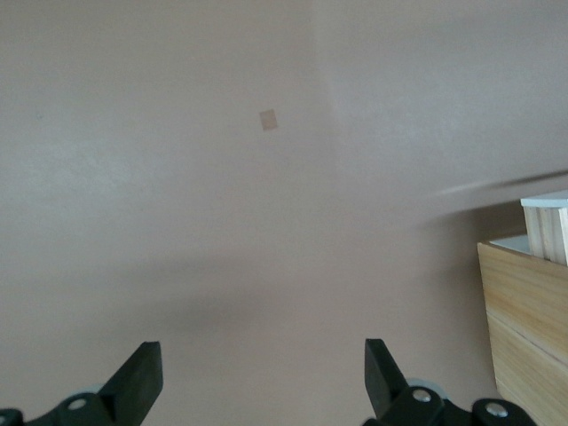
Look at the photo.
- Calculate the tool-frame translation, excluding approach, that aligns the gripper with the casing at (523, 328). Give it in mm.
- 324 mm to the right and 112 mm down.
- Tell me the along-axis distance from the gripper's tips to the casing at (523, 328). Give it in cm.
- 28.1 cm.
